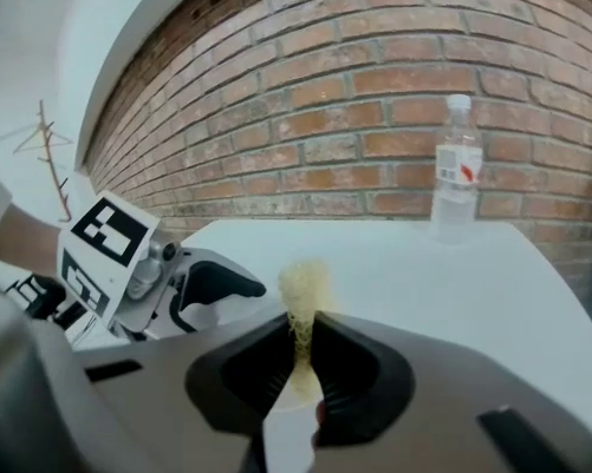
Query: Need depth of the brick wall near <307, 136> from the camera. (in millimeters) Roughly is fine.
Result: Roughly 332 mm
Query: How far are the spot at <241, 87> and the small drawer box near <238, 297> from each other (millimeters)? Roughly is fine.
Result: Not found
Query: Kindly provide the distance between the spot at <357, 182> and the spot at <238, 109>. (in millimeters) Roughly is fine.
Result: Roughly 325 mm
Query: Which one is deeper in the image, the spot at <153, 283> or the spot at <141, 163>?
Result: The spot at <141, 163>
